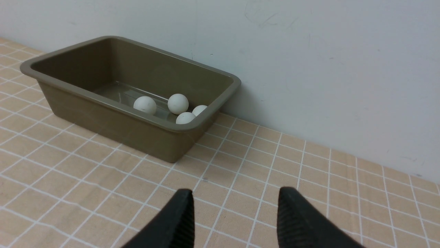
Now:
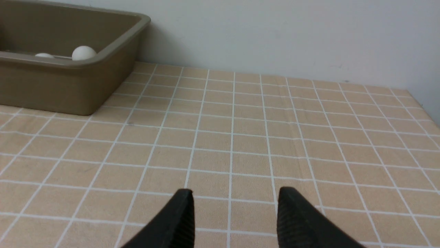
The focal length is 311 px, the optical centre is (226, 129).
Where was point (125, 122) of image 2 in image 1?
[201, 176]
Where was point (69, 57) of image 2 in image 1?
[165, 99]
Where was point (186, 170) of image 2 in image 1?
[246, 243]
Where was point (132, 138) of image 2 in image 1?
[205, 195]
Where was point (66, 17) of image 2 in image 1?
[170, 65]
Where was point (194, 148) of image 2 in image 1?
[256, 220]
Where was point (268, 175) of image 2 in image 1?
out of view
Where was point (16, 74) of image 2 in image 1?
[126, 121]
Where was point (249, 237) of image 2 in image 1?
out of view
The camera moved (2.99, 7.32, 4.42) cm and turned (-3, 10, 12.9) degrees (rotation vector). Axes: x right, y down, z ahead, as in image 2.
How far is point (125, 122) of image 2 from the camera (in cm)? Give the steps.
In image 1: (201, 176)
Lens distortion: small
Corrected for the turn = (201, 176) rotated by (3, -10, -12.9) degrees = (156, 171)
Disparity in y = 171 - 122 = 49 px
Pixels from centre = 171 - 129 = 42 px
Depth = (focal length × move down - pixels from centre × move ahead) / disparity = (311 × 7.32 - 42 × 4.42) / 49 = (2276.52 - 185.64) / 49 = 2090.88 / 49 = 42.7 cm
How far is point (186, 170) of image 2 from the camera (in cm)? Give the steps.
In image 1: (246, 243)
Lens distortion: small
Corrected for the turn = (246, 243) rotated by (3, -10, -12.9) degrees = (215, 224)
Disparity in y = 224 - 170 = 54 px
Pixels from centre = 224 - 129 = 95 px
Depth = (focal length × move down - pixels from centre × move ahead) / disparity = (311 × 7.32 - 95 × 4.42) / 54 = (2276.52 - 419.9) / 54 = 1856.62 / 54 = 34.4 cm
